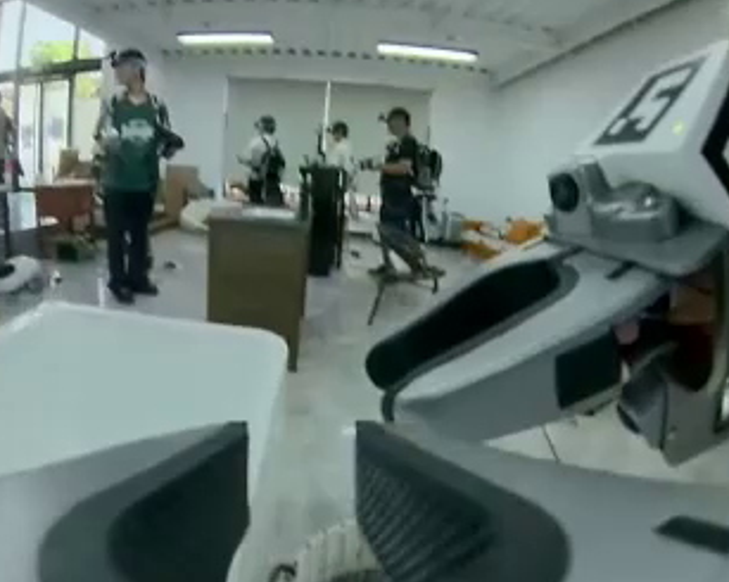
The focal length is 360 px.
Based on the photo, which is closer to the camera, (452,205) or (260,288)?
(260,288)

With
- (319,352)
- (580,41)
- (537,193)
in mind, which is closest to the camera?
(319,352)

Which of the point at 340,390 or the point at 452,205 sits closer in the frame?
the point at 340,390

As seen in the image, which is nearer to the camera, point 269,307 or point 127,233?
point 269,307

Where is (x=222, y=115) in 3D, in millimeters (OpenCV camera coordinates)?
(-2036, -2566, 4537)

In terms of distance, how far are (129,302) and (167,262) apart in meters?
1.18

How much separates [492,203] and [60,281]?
5792 millimetres

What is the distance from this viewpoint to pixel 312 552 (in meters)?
0.55

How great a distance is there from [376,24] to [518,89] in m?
2.42

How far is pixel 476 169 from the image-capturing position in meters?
5.35

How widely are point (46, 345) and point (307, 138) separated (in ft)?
15.34

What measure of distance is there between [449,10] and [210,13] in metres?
2.71

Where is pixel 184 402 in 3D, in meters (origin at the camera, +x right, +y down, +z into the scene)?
(-0.467, 0.308, 0.861)

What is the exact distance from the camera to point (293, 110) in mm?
4601

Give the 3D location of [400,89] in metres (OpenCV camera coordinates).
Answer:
(0.587, -2.885, 4.698)

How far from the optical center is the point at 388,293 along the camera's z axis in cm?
324.9

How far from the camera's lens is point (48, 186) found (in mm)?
2655

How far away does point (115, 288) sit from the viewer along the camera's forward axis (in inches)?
87.60

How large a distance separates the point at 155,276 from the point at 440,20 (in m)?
4.04

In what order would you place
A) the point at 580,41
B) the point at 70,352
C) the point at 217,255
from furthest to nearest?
the point at 580,41, the point at 217,255, the point at 70,352

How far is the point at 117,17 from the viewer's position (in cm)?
285.2

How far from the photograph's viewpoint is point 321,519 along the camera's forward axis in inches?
40.72

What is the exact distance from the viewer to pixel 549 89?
3960 mm
